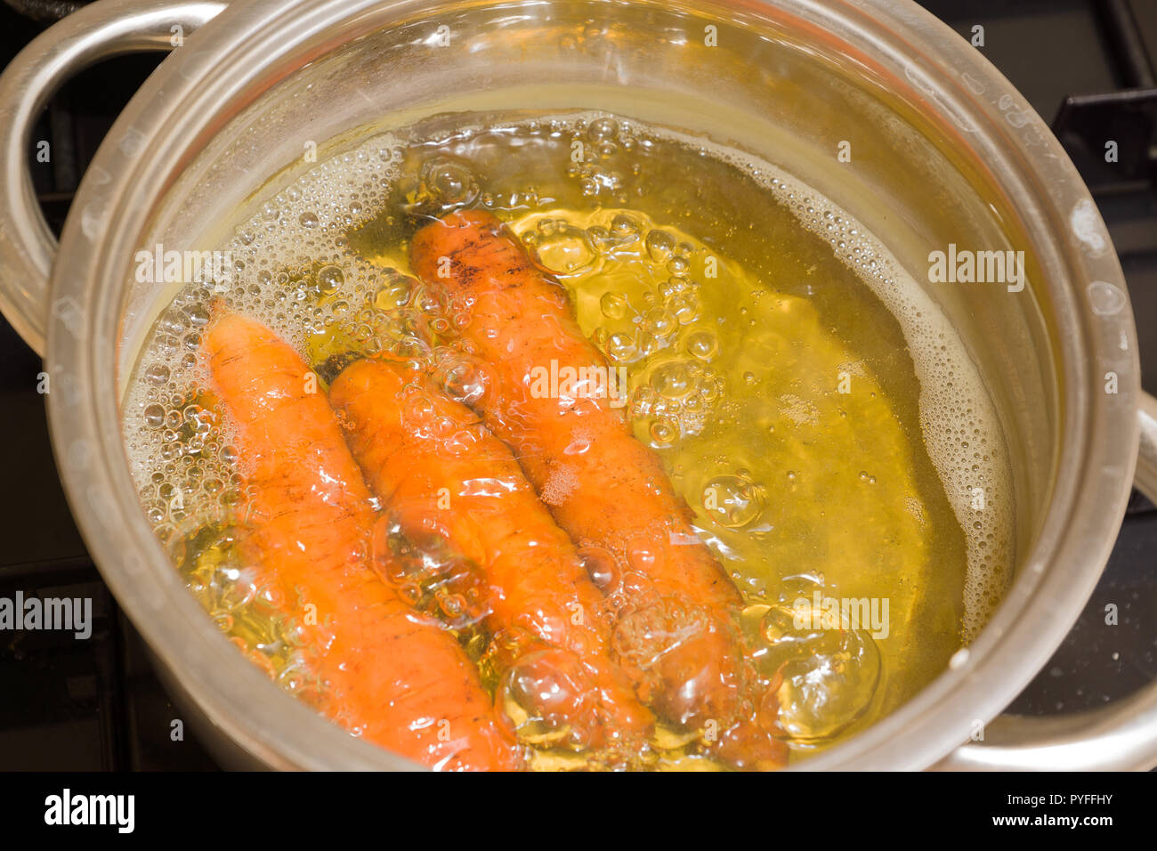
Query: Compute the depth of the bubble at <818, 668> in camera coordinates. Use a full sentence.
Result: Relative to the camera, the bubble at <818, 668> sits at a depth of 308 mm.
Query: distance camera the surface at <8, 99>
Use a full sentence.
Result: The depth of the surface at <8, 99> is 283 mm.
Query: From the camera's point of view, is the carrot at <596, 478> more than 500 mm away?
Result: no
